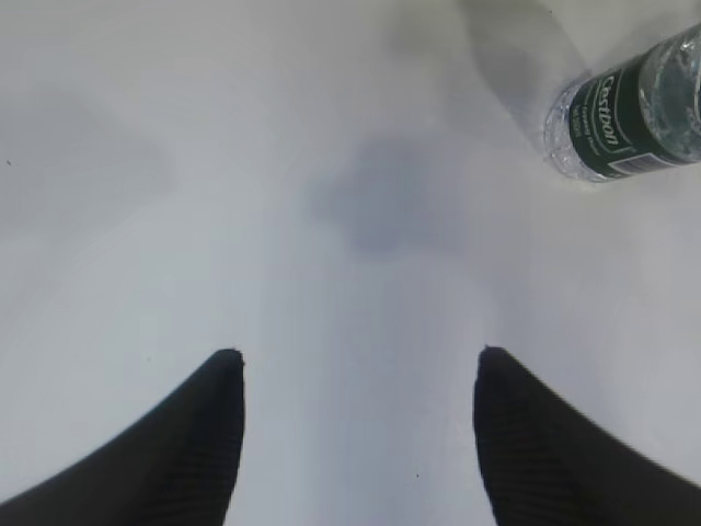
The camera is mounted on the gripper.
The spot at pixel (486, 279) appears at a camera distance of 302 millimetres.
Relative to the camera, the spot at pixel (429, 399) sits at a depth of 293 millimetres.
The camera sees the spot at pixel (399, 65) at a depth of 295 millimetres.
The distance of the spot at pixel (44, 469) from the spot at pixel (594, 106) is about 316 millimetres.
